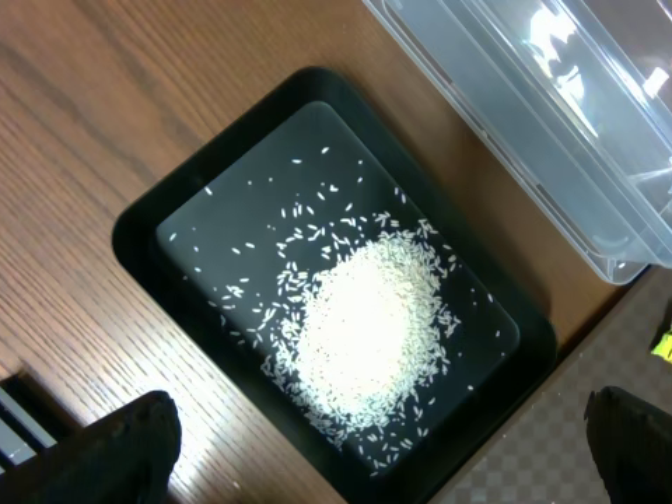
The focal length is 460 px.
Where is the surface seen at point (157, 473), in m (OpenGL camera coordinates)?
(-0.034, -0.043, -0.090)

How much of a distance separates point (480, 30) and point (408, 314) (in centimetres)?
19.8

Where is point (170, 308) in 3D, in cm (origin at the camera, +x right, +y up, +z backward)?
(-11.3, -3.9, -32.5)

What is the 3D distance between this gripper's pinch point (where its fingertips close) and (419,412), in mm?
267

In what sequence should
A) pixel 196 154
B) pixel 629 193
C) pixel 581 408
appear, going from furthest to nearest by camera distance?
pixel 581 408
pixel 196 154
pixel 629 193

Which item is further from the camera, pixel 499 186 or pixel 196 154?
pixel 499 186

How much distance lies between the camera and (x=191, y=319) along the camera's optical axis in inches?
13.02

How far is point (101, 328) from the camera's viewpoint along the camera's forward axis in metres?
0.333

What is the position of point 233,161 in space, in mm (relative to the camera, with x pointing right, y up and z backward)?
(-73, 65, -337)

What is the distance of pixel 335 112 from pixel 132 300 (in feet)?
0.651

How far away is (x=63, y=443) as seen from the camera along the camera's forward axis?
7.3 cm

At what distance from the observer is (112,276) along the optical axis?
334 mm

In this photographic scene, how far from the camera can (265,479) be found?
33.6cm

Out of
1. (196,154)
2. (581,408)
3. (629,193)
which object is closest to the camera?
(629,193)

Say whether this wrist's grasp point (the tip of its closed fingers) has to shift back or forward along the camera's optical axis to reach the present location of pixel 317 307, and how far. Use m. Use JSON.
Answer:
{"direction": "forward", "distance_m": 0.243}

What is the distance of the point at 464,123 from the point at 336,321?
0.183 meters

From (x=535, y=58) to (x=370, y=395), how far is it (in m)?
0.297

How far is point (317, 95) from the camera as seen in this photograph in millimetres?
336

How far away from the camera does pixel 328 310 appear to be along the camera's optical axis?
1.108ft

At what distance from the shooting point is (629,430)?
0.077 m

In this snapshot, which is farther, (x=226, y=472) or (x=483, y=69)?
(x=226, y=472)

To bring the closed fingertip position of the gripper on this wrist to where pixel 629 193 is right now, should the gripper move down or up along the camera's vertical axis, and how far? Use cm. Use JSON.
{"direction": "up", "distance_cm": 6.9}

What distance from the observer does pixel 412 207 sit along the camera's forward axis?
34.4 centimetres

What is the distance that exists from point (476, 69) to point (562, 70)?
10.4 centimetres

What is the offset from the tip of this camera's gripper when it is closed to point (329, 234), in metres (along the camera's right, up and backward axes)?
(-0.012, 0.047, -0.245)

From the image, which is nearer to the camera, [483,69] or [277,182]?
[483,69]

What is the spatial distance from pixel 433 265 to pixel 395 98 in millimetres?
132
